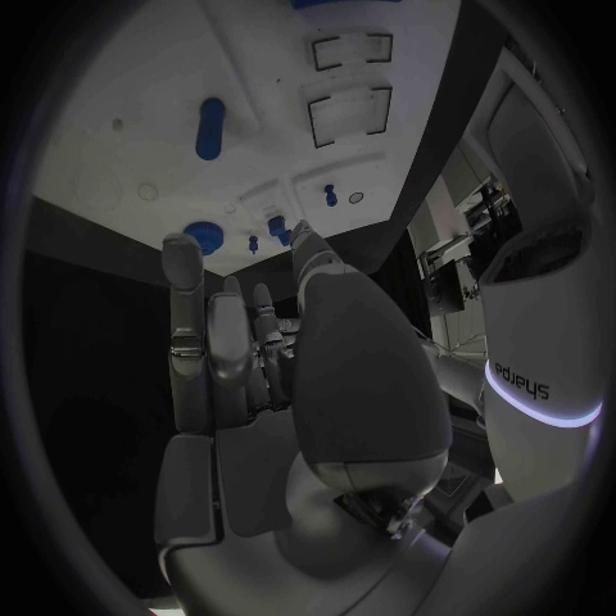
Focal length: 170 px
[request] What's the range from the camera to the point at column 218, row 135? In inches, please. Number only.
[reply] 3
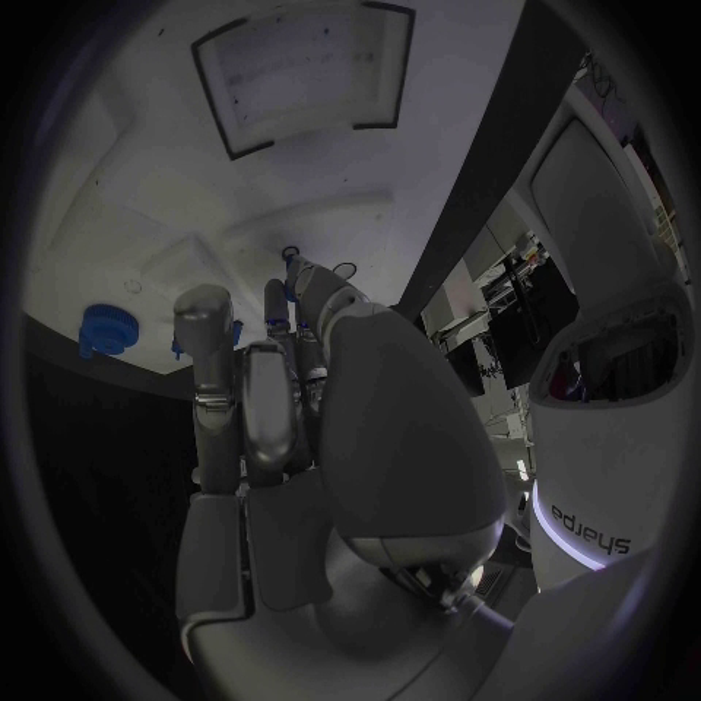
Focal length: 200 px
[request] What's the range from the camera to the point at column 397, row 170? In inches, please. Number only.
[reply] 4
